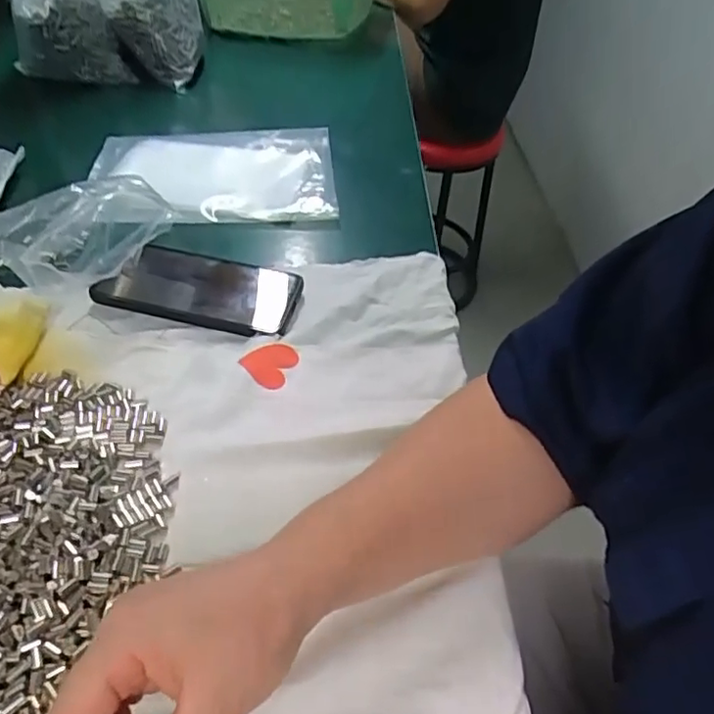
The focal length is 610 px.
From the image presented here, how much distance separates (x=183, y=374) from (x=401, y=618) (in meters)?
0.235

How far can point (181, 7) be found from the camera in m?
0.798

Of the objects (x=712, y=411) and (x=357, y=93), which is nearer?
(x=712, y=411)

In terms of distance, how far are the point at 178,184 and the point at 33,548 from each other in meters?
0.450

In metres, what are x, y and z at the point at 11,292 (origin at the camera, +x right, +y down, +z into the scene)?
(-0.262, -0.049, 0.450)

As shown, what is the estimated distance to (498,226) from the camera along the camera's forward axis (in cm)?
166.5

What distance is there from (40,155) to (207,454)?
72.7cm

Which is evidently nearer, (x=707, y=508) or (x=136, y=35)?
(x=707, y=508)

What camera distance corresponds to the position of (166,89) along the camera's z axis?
830mm

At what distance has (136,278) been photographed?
1.755ft

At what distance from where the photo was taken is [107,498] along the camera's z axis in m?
0.357

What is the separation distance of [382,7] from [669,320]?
90.1 centimetres

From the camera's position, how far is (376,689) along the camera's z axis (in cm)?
29.3

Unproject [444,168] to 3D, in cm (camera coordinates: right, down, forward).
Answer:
(19.7, -43.0, 144.4)

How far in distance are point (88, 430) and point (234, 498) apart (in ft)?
0.366

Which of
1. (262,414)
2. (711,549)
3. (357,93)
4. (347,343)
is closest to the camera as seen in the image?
(711,549)

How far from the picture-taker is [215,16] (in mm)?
956

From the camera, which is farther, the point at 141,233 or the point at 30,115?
the point at 30,115

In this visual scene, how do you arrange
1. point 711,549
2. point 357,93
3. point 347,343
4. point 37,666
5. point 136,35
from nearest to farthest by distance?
point 711,549
point 37,666
point 347,343
point 136,35
point 357,93

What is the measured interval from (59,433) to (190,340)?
123 mm

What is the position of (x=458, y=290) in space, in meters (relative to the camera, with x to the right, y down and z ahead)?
(0.281, -0.183, 1.736)

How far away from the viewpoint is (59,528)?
1.096 ft

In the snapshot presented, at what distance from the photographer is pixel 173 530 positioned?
34.8 cm
